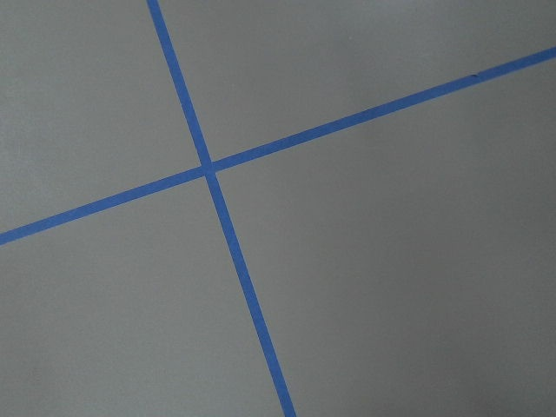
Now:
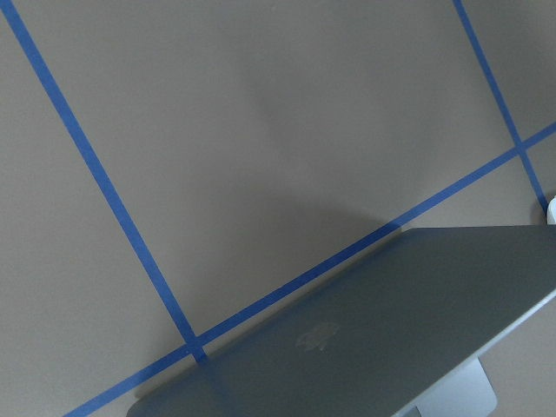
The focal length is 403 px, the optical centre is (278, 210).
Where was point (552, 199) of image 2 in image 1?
out of view
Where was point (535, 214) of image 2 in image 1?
out of view
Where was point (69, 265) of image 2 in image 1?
out of view
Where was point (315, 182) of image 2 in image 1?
out of view
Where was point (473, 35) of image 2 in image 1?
out of view
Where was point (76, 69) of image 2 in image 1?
[281, 310]
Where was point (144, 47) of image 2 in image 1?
[342, 293]
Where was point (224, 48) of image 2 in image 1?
[416, 298]
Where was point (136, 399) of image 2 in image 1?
out of view
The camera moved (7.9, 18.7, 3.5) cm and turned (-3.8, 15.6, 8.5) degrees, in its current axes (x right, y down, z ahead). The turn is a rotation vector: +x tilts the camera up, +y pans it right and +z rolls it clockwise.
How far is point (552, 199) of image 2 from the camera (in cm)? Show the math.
Same point in image 1: out of view, so can't triangulate
Estimated depth ≈ 44.3 cm
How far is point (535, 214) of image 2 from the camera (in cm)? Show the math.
Same point in image 1: out of view, so can't triangulate
Estimated depth ≈ 44.7 cm
